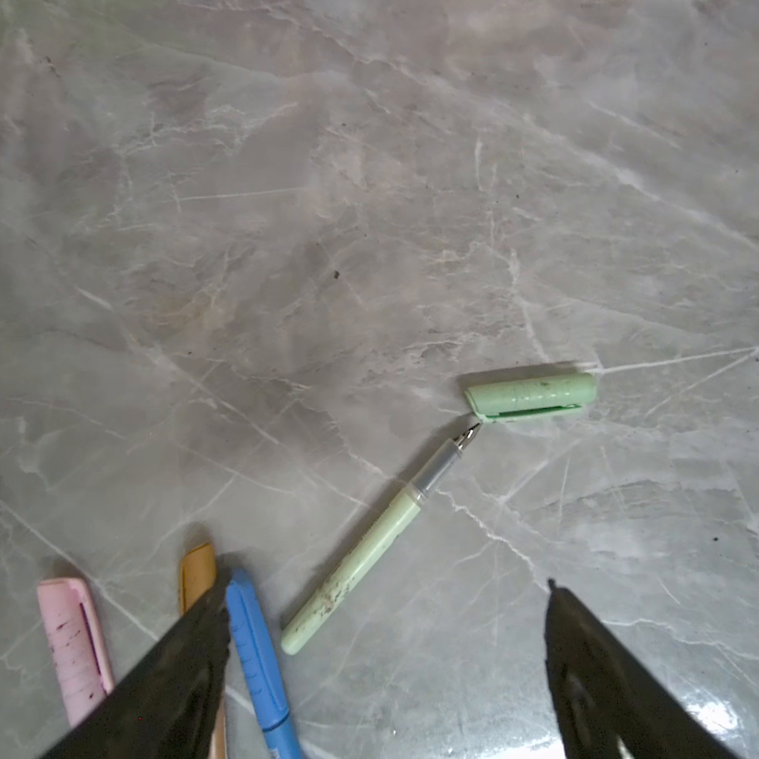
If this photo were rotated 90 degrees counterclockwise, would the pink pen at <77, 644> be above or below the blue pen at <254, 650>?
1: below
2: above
1
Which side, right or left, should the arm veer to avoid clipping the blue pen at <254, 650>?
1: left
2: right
2
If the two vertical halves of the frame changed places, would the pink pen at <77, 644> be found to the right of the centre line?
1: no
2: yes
2
